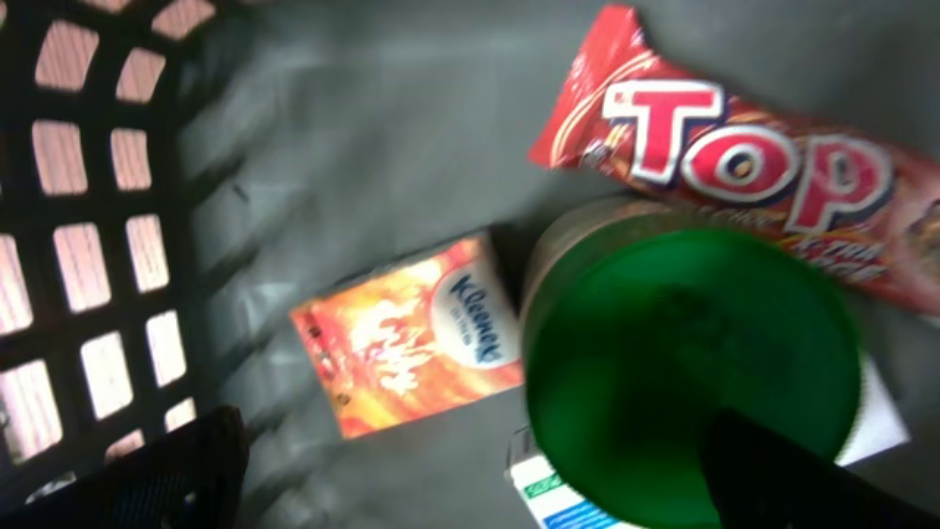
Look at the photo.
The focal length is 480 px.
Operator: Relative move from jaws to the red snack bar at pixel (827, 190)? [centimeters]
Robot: right by 10.6 cm; up by 3.0 cm; forward by 6.6 cm
